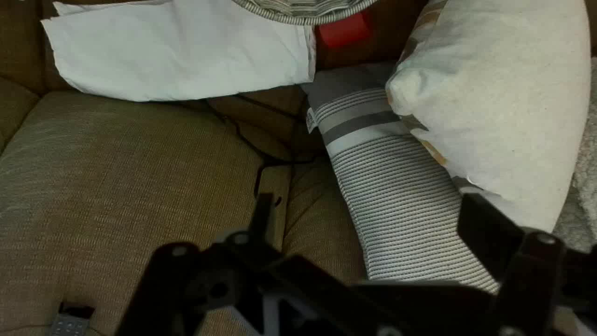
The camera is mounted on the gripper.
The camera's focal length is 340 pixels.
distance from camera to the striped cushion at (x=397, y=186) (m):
0.610
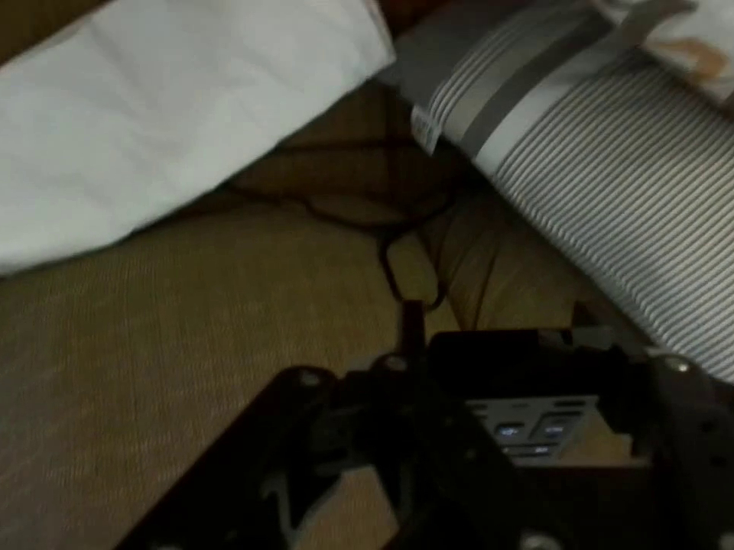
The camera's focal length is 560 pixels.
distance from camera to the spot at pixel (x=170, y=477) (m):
0.447
